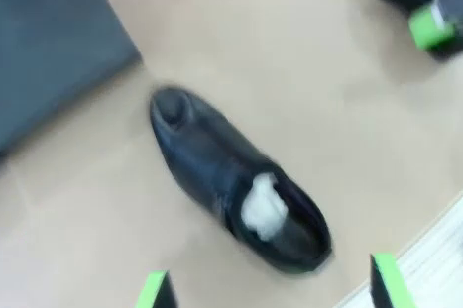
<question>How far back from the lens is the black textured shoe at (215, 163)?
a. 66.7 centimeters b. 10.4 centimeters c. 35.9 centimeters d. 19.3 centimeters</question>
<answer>c</answer>
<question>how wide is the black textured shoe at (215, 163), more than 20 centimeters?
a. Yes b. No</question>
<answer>b</answer>
